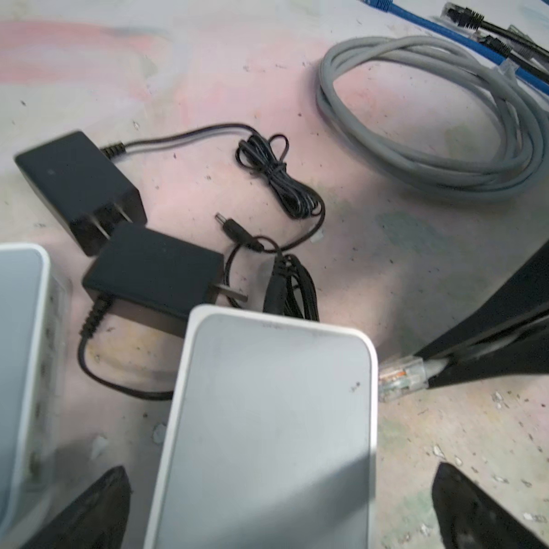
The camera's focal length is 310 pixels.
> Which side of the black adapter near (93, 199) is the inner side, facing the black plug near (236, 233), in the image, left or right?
Right
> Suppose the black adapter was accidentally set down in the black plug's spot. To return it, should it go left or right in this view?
Left
